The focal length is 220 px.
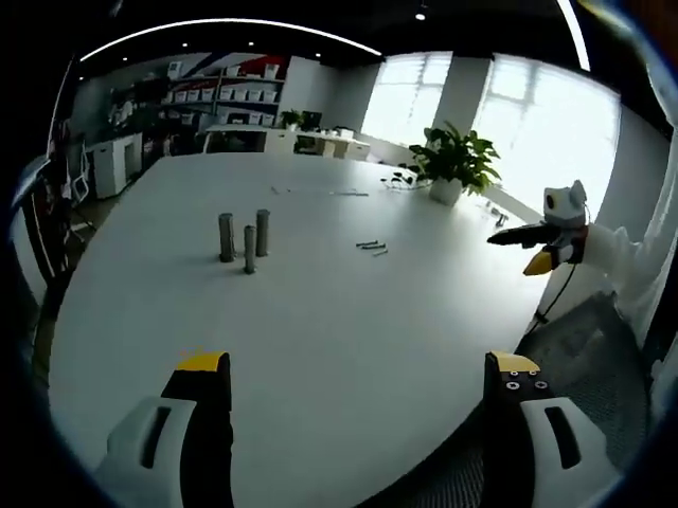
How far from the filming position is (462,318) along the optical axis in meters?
0.302

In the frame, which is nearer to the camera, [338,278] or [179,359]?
[179,359]

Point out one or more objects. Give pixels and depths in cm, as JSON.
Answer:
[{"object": "potted plant", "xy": [456, 159], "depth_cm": 79.3}]

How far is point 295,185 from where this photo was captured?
0.604 metres

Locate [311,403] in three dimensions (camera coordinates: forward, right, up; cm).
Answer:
(16.0, -3.5, -12.3)

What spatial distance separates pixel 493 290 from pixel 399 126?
367.8 cm

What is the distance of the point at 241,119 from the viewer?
390.4 centimetres

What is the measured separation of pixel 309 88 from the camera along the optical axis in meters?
4.297

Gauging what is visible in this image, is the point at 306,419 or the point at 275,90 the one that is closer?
the point at 306,419

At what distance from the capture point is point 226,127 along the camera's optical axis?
8.047 ft

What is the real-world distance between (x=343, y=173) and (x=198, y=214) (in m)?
0.641

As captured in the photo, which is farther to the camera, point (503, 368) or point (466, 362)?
point (466, 362)

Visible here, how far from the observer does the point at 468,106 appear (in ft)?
6.870

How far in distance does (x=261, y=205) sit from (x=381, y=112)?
160.13 inches

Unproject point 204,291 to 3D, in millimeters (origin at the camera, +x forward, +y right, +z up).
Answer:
(224, -177, -39)

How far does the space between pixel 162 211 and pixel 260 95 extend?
526.2cm

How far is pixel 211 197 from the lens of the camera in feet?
1.415

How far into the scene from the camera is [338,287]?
0.297 meters
